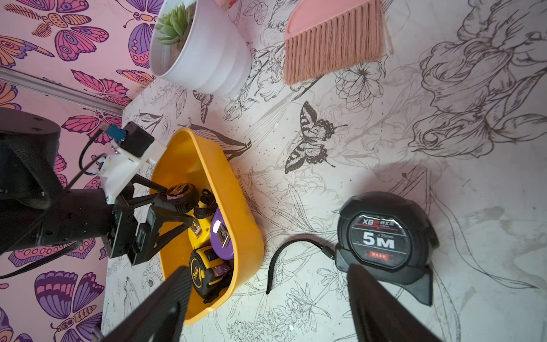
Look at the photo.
Check: the shallow mustard-yellow plastic storage box near <192, 162> lies to the left of the end effector? Answer in JSON.
Answer:
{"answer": true}
How far are the gripper fingertips from the purple tape measure near <221, 241>, in centimetres? Roughly is fine. Answer in JSON.
Answer:
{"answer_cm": 19}
Gripper needs to go left or right to reach the black tape measure near <388, 240>? Answer in JSON.
Answer:
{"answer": "right"}
What's the z-distance of the shallow mustard-yellow plastic storage box near <192, 162> from the camera, in centimetres? Roughly is fine. Answer in JSON.
Answer:
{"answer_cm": 38}
